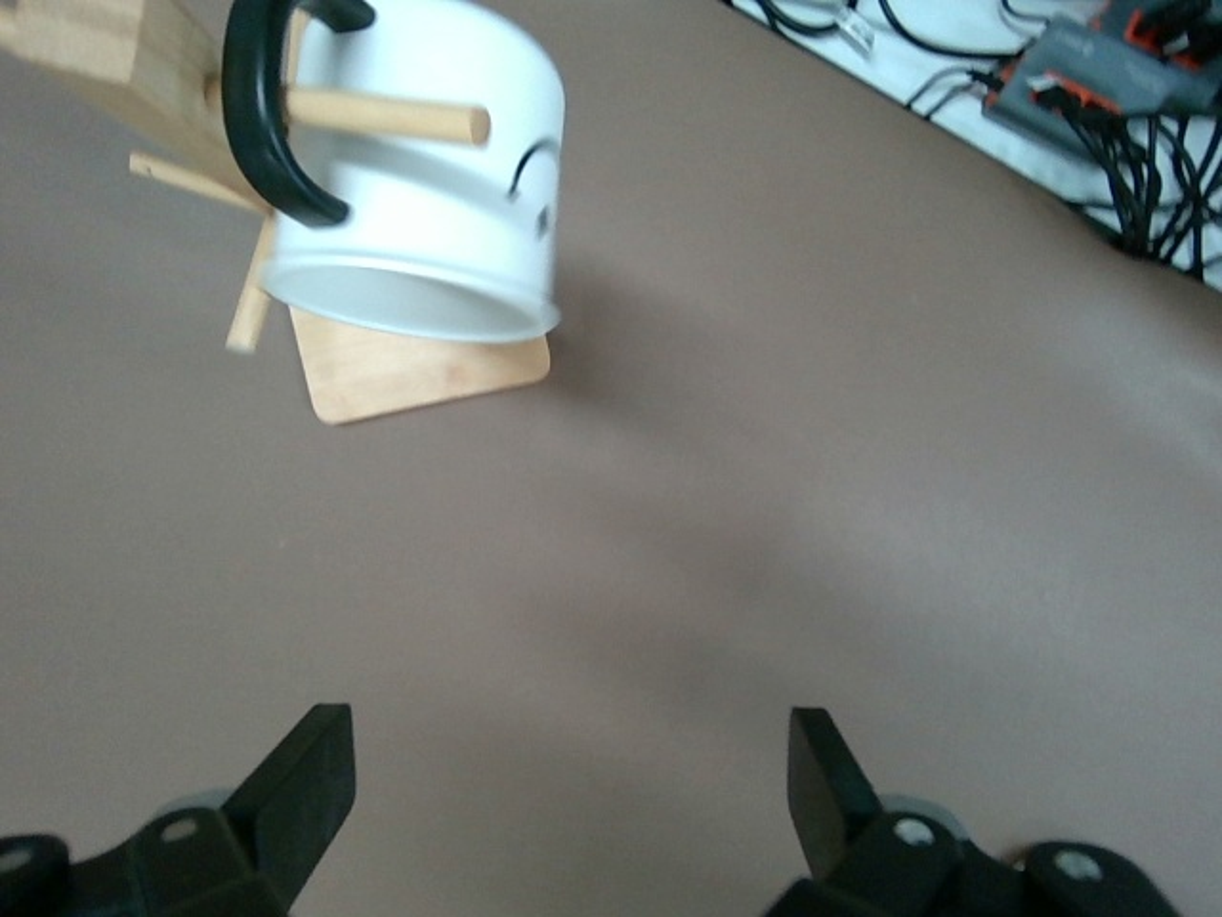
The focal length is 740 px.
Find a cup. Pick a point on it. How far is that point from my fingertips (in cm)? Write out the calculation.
Where the fingertips would meet: pixel (570, 746), depth ~ 16.4 cm
Cup: pixel (417, 237), depth ~ 20.2 cm
Forward = object depth - fingertip depth = 20.2 - 16.4 = 3.8 cm
Right of the fingertips ~ -4.4 cm
Down from the fingertips ~ -12.5 cm
Total distance = sqrt(forward**2 + right**2 + down**2) = sqrt(3.8**2 + (-4.4)**2 + (-12.5)**2) = 13.8 cm
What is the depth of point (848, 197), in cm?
50.8
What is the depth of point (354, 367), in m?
0.488
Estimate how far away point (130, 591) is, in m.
0.499
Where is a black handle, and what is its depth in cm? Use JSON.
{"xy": [252, 100], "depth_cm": 17.2}
